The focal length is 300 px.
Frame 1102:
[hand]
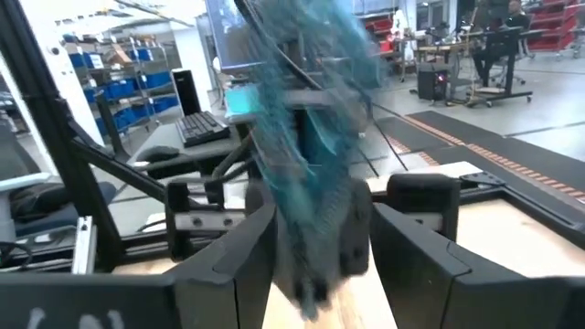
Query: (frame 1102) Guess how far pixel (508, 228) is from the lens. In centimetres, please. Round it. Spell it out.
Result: forty-seven centimetres
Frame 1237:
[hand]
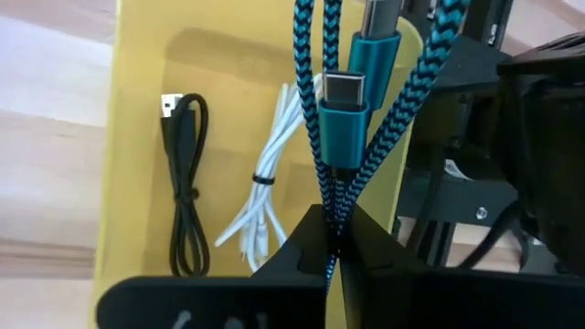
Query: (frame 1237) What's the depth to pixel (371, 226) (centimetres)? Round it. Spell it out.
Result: eight centimetres
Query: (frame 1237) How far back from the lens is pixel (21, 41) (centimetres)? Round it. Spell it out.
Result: fourteen centimetres
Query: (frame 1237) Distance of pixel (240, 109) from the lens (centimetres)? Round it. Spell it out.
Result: eighteen centimetres
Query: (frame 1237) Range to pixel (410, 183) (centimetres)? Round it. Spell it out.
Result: twenty centimetres
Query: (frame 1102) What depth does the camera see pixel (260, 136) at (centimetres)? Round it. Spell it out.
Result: eleven centimetres
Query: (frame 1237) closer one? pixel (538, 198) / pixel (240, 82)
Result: pixel (538, 198)
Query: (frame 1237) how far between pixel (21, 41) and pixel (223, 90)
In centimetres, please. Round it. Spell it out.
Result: ten centimetres
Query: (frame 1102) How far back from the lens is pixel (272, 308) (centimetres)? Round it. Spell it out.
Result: thirty-nine centimetres
